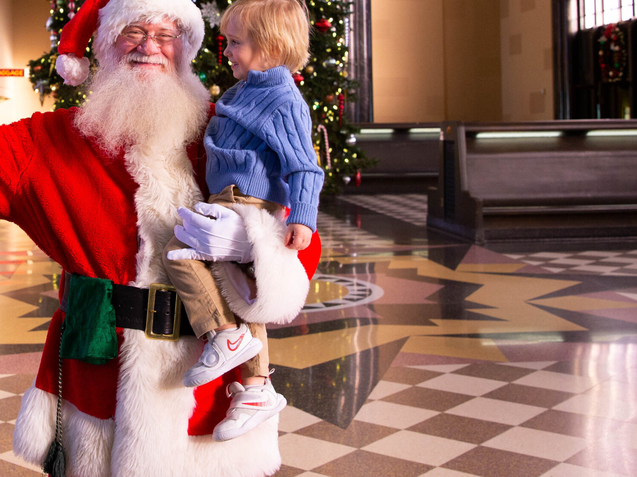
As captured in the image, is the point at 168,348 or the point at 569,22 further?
the point at 569,22

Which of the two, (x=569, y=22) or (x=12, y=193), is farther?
(x=569, y=22)

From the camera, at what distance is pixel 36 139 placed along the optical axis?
5.53 feet

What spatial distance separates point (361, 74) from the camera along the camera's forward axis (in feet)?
59.2

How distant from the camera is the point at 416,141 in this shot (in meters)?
16.7

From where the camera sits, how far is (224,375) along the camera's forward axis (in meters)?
1.68

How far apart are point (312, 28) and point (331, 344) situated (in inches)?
166

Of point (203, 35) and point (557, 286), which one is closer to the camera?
point (203, 35)

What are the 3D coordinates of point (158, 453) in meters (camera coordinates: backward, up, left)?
(-1.55, -0.38, 0.28)

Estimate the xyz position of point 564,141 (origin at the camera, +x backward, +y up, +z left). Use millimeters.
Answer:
(-9601, 1075, -2727)

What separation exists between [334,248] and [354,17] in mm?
10693

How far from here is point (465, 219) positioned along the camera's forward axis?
9.06 metres

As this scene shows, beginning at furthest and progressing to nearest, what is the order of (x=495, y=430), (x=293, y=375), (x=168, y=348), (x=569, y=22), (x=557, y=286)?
(x=569, y=22), (x=557, y=286), (x=293, y=375), (x=495, y=430), (x=168, y=348)

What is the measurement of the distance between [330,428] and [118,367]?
1.87m

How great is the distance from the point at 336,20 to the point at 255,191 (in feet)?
24.8

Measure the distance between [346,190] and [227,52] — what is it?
14.4 meters

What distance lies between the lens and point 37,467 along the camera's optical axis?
2997mm

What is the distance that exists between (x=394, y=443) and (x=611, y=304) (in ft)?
9.64

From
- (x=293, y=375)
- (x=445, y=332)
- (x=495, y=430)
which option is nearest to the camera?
(x=495, y=430)

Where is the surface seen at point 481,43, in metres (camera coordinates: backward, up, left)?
(-18.84, 4.27, -3.57)

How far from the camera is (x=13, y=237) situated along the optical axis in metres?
9.32

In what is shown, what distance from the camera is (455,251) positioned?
8173 millimetres

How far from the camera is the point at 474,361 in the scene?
14.1 ft
